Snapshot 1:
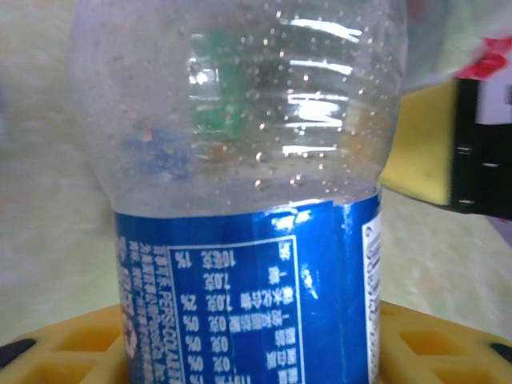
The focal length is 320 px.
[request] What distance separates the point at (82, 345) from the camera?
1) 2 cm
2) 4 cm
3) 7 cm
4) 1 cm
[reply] 3)
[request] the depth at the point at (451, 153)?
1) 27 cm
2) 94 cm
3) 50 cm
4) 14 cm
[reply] 4)
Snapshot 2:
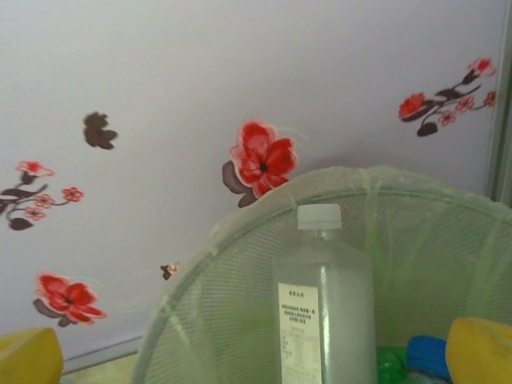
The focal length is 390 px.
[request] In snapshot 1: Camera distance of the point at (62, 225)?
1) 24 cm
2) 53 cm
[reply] 1)
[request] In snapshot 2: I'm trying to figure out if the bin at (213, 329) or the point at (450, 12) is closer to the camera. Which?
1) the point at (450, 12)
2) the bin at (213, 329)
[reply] 2)
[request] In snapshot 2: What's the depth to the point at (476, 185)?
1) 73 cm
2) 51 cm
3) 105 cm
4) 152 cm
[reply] 2)
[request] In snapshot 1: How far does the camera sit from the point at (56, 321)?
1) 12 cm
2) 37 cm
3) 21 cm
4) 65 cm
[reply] 3)
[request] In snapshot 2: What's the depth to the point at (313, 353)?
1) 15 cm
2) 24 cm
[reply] 2)
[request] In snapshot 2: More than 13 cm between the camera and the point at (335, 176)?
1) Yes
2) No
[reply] 1)
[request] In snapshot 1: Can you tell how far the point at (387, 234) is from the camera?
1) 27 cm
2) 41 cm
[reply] 2)
